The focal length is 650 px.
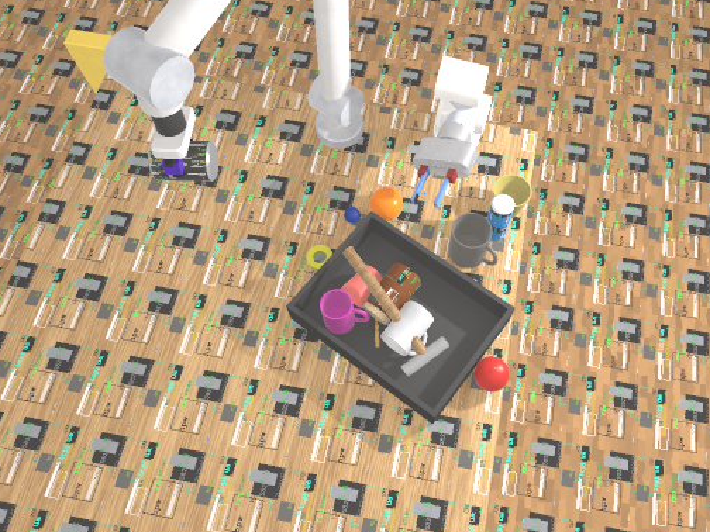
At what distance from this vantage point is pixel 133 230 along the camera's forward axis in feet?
5.325

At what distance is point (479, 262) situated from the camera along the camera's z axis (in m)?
1.518

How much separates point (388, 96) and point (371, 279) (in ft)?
5.455

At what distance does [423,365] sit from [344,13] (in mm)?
743

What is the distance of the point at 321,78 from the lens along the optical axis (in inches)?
59.77

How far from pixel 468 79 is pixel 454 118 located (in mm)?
95

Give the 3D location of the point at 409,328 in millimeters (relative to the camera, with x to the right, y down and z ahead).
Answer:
(116, 133, 1376)

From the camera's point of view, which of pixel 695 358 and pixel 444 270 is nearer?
pixel 444 270

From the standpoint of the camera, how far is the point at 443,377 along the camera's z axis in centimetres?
142.0

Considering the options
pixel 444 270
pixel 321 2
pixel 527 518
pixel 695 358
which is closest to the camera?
pixel 321 2

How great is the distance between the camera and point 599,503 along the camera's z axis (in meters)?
2.121

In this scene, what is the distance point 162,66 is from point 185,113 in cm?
17.9

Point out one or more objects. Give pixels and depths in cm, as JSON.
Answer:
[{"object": "cup", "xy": [514, 189], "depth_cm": 157.6}, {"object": "mug", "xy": [407, 328], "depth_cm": 137.5}, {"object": "jar", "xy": [395, 290], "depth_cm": 141.8}]

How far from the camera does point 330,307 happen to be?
1.490m

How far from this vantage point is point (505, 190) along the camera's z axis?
1.585m

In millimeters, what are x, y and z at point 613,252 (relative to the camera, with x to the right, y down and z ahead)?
(1016, -53, 2505)

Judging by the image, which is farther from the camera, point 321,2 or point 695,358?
point 695,358

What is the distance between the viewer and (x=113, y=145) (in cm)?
173.1
